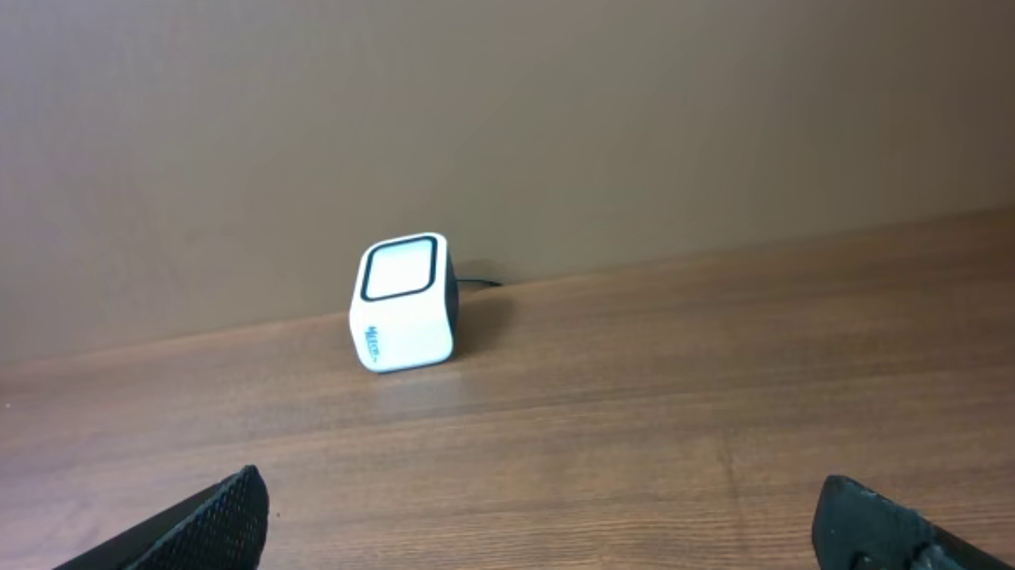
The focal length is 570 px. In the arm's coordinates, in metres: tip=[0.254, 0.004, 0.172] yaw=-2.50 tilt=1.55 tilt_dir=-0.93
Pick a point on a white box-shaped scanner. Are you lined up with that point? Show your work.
White box-shaped scanner: at (403, 298)
Where the gripper would land if it went straight down: below the image
Offset right in the image ≈ -0.151 m
Offset up in the image ≈ 0.385 m
Image right, in the arm's axes = (cos(yaw), sin(yaw)) = (cos(-2.50), sin(-2.50)) = (-0.801, -0.598)
Image up, in the arm's axes = (-sin(yaw), cos(yaw)) = (0.598, -0.801)
Move = offset right * image right + offset up * image up = -0.151 * (-0.801, -0.598) + 0.385 * (0.598, -0.801) = (0.351, -0.218) m
Goal = tip + move = (0.254, 0.004) + (0.351, -0.218) = (0.605, -0.214) m
Distance to move = sqrt(0.351^2 + (-0.218)^2) = 0.413 m
Lined up (within 0.02 m)? 0.413 >= 0.02, so no
